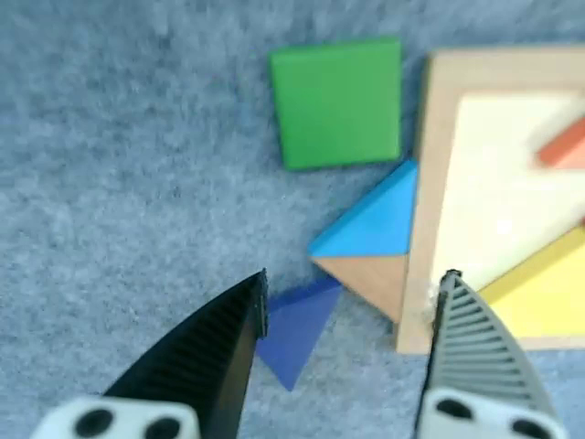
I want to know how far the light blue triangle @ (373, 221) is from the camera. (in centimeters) 13.5 centimeters
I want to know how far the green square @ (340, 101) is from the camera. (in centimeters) 11.4 centimeters
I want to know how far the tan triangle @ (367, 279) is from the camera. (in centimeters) 14.8 centimeters
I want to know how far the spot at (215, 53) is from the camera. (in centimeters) 11.6 centimeters
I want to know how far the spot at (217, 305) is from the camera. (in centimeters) 10.8 centimeters
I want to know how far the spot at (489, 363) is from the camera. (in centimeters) 8.5 centimeters
